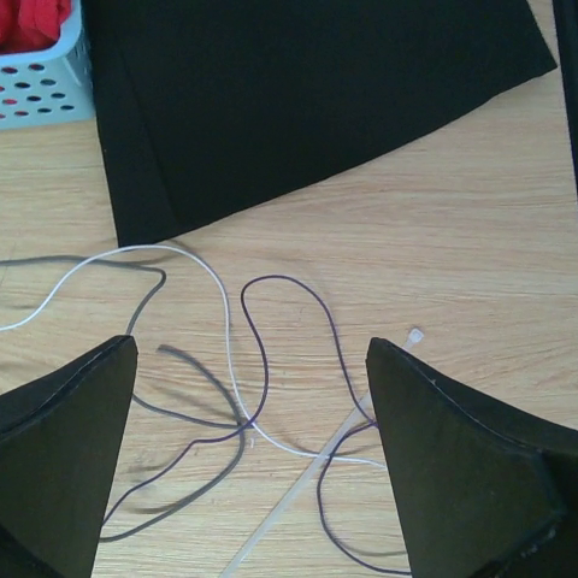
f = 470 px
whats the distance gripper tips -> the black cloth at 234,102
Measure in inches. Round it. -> 8 inches.
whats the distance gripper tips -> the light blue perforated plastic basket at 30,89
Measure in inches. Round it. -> 9 inches.
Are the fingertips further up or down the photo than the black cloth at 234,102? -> Down.
